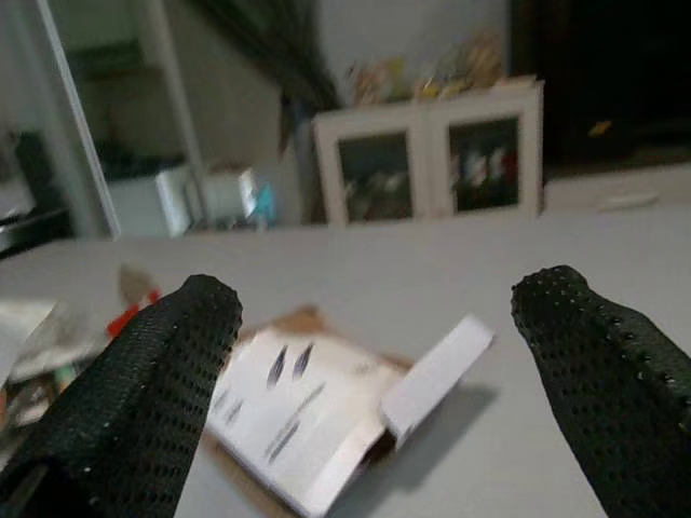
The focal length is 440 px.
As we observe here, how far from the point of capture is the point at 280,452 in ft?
0.769

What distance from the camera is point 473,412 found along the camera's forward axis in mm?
267

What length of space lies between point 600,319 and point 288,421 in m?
0.208

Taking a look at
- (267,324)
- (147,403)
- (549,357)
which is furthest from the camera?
(267,324)

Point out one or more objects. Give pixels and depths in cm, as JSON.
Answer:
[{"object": "white printed insert", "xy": [286, 405], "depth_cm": 25.8}]

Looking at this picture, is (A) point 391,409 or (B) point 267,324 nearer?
(A) point 391,409

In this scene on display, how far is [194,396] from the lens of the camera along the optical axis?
78mm

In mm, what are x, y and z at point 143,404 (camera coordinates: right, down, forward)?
(-28, 21, 62)

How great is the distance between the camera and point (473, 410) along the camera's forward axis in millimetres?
268

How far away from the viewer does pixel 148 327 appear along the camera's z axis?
74mm

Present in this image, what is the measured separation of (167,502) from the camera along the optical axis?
0.069 metres

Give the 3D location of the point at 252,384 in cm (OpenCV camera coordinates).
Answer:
(-5.8, 8.3, 27.8)

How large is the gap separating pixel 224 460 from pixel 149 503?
208mm

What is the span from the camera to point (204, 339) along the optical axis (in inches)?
3.28

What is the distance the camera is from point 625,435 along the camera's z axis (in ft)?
0.216

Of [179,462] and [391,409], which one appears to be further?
[391,409]

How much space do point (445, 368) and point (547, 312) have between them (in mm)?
180
